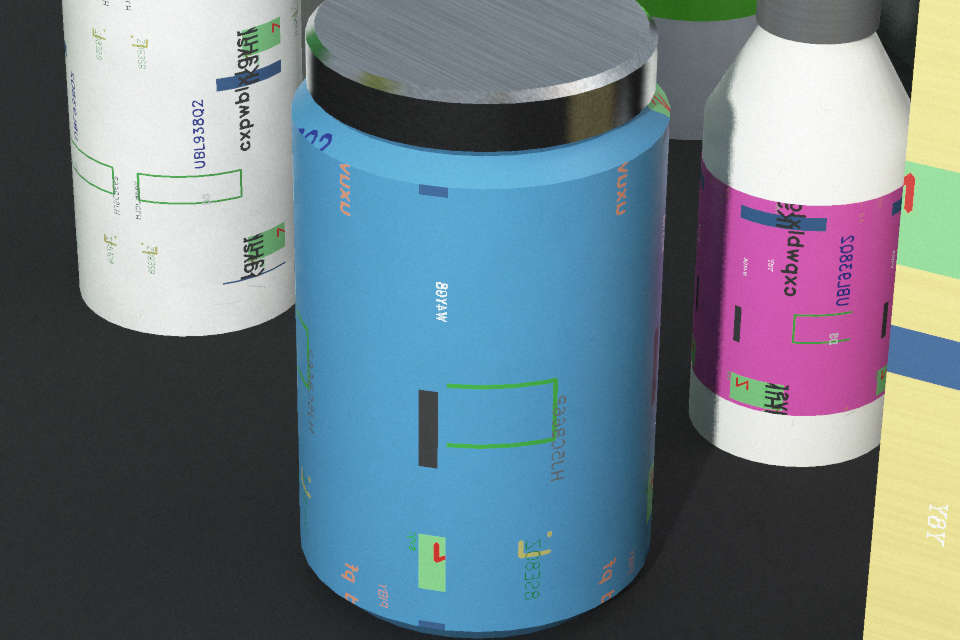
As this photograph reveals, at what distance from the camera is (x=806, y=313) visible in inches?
28.59

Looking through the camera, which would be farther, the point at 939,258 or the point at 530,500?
the point at 530,500

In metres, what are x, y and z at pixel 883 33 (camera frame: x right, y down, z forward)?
(0.135, -0.096, 0.986)

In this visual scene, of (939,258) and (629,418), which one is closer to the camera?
(939,258)

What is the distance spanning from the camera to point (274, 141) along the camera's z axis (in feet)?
2.590

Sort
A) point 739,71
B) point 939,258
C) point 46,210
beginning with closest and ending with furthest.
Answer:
point 939,258 < point 739,71 < point 46,210

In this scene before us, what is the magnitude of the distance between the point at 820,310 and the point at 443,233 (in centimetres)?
13.8

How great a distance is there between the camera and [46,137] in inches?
36.00

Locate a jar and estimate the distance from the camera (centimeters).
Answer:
[478,306], 63.1 centimeters

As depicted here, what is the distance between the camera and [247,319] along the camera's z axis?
31.77 inches

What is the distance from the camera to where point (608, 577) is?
0.680 m

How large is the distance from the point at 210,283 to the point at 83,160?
48 mm

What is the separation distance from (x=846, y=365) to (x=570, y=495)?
10.7 cm

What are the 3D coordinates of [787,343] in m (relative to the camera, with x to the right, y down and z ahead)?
(0.076, 0.006, 0.731)

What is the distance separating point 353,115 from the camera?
2.051 ft

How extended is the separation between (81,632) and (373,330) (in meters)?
0.105

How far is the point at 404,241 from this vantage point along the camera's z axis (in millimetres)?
627

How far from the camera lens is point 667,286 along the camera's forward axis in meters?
0.832
